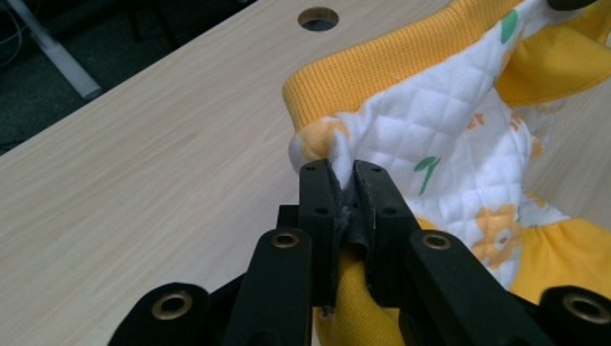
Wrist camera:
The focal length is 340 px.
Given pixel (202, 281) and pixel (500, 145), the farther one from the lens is pixel (202, 281).
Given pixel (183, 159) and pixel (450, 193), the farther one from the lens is pixel (183, 159).
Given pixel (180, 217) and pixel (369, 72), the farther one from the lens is pixel (180, 217).
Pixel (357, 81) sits 9.9 cm from the camera.
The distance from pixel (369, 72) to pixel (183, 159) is 24.4 cm.
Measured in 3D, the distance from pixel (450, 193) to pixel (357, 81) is 5.3 cm.
